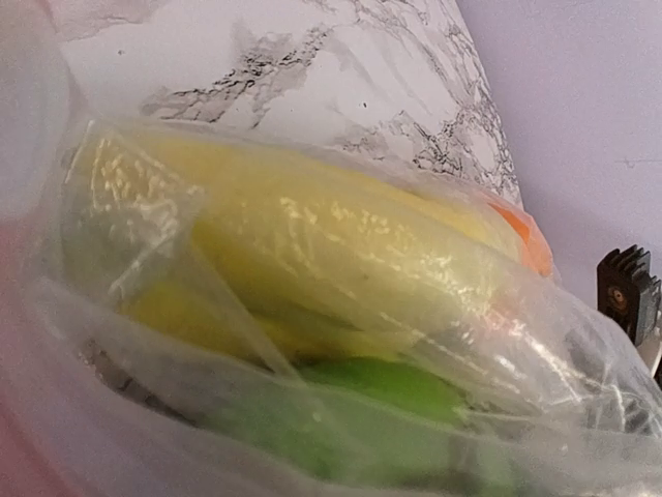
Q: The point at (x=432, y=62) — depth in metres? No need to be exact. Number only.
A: 0.27
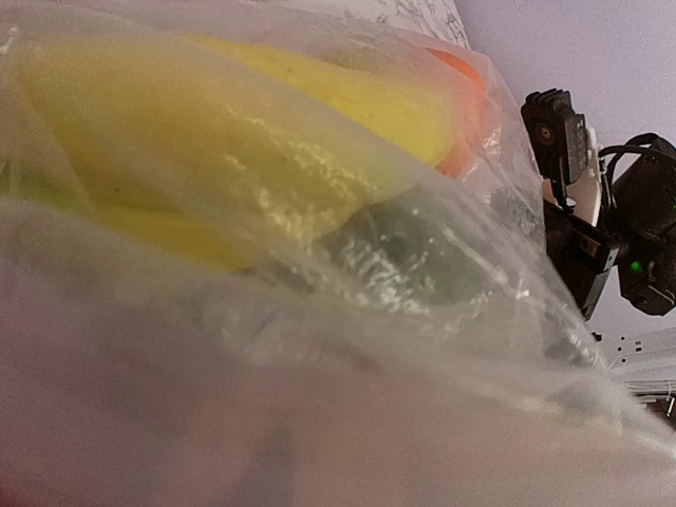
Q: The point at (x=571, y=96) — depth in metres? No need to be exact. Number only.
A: 0.48
